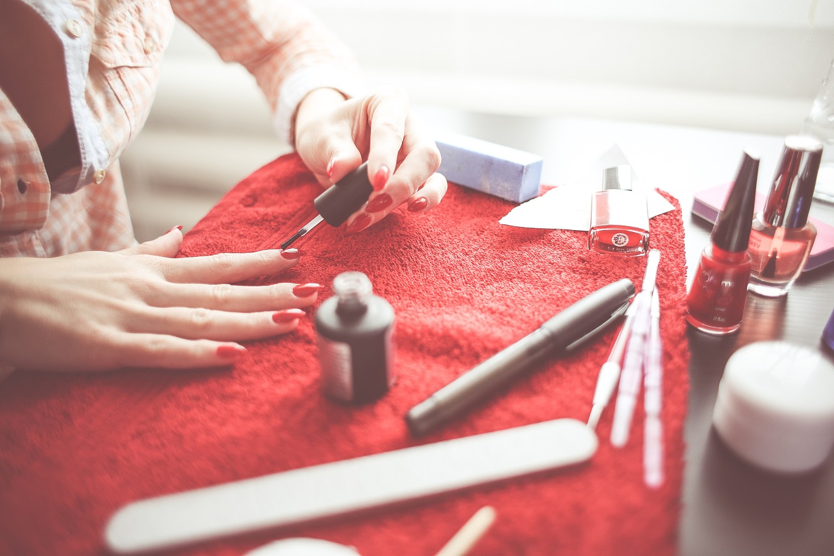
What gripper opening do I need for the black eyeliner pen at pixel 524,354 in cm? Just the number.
1.1

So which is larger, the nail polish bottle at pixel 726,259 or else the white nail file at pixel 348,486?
white nail file

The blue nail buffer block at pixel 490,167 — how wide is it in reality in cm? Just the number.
2.9

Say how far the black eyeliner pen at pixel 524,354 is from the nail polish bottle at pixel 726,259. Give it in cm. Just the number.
9.9

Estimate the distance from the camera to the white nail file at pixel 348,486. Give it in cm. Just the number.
22.8

